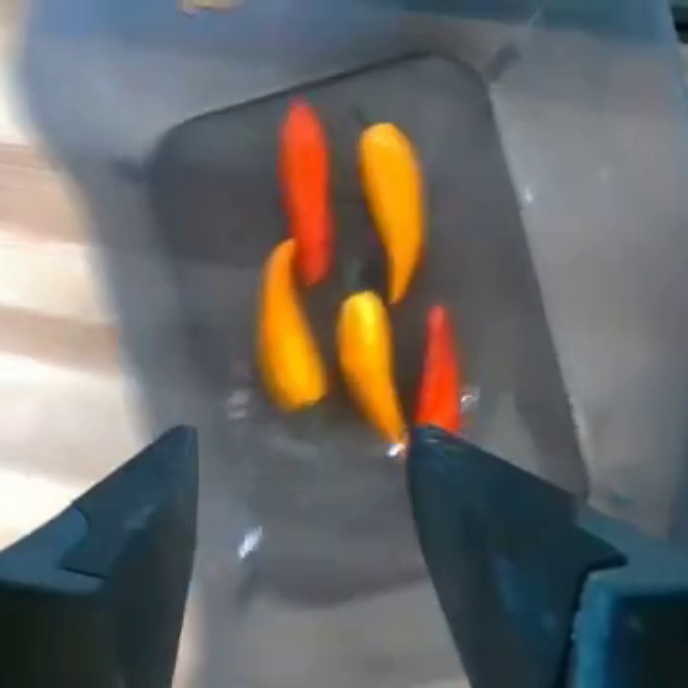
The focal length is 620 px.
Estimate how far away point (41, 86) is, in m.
0.218
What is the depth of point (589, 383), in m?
0.207
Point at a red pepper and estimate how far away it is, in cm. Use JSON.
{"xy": [302, 136], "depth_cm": 20.5}
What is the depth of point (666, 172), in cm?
20.4
